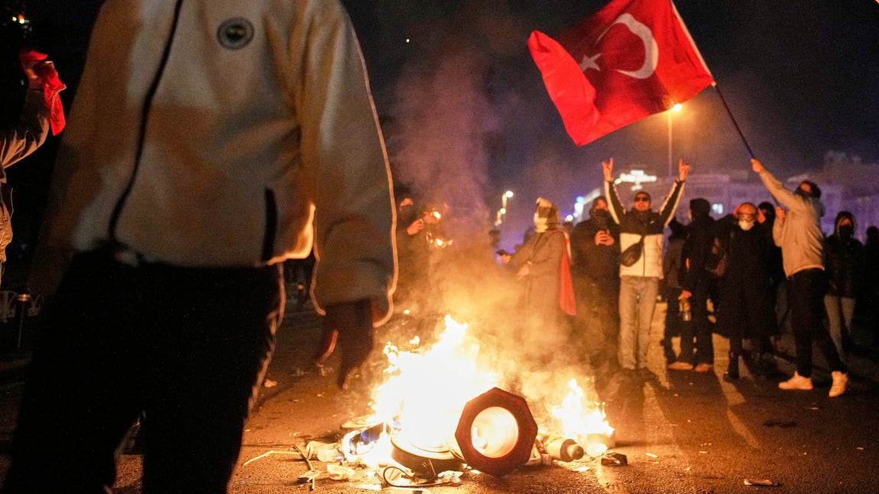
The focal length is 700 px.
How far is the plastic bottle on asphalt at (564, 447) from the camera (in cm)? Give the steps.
Edges: (544, 444), (584, 454)
Actual span ≈ 29.7 cm
Span in the image = √((584 − 544)² + (454 − 444)²) = 41 px
Depth = focal length × actual span ÷ span in the image = 700 × 29.7 ÷ 41 = 507.1 cm
